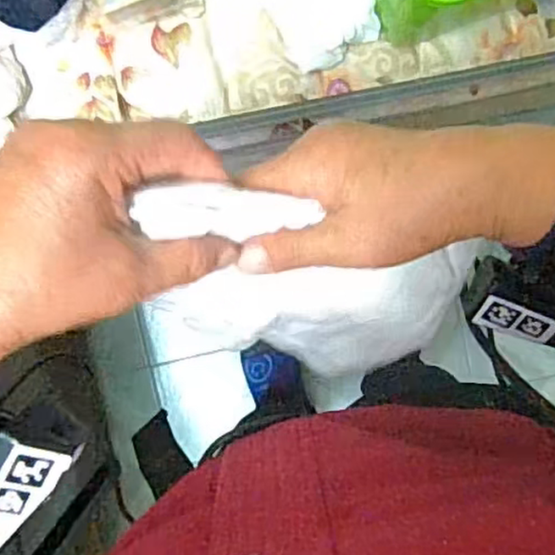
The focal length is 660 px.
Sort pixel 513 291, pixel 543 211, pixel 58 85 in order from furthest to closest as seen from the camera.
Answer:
pixel 58 85 → pixel 513 291 → pixel 543 211

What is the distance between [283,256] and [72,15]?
1.375 ft

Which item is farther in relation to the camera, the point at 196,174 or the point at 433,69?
the point at 433,69

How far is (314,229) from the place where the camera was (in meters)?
0.296

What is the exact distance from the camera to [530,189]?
255 mm

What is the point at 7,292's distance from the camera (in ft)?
0.793

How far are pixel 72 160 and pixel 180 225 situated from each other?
0.173ft

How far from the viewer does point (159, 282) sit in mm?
273

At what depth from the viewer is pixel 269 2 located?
624 mm

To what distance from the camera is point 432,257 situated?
32.6cm

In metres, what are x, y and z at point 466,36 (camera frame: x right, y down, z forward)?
(0.189, -0.241, 0.640)

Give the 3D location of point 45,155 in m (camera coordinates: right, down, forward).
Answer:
(-0.084, -0.045, 0.249)

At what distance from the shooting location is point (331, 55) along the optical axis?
62.3 cm

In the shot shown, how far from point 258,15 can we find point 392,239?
0.429 meters

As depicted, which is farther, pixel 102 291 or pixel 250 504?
pixel 250 504

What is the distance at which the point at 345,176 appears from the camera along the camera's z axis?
0.915 feet

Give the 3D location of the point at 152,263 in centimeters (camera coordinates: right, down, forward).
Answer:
(-4.9, -0.6, 26.8)

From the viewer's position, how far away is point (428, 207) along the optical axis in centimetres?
26.9

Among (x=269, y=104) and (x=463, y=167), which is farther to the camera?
(x=269, y=104)

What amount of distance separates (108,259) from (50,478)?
9.4cm

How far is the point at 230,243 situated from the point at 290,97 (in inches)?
15.19

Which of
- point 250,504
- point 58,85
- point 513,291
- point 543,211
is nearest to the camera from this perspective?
point 543,211

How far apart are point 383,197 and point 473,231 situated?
1.59 inches
